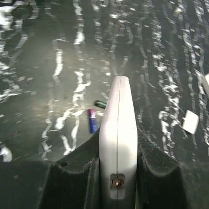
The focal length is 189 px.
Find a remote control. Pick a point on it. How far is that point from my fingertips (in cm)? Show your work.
Where the fingertips would meet: at (120, 128), depth ~ 14.9 cm
Remote control: at (118, 100), depth ~ 11.5 cm
Forward = object depth - fingertip depth = 11.5 - 14.9 = -3.4 cm
Right of the fingertips ~ 0.0 cm
Down from the fingertips ~ -2.1 cm
Total distance = sqrt(forward**2 + right**2 + down**2) = sqrt((-3.4)**2 + 0.0**2 + (-2.1)**2) = 4.0 cm
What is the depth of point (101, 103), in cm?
34.5
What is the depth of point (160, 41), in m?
0.448
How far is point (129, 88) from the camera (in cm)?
14.9
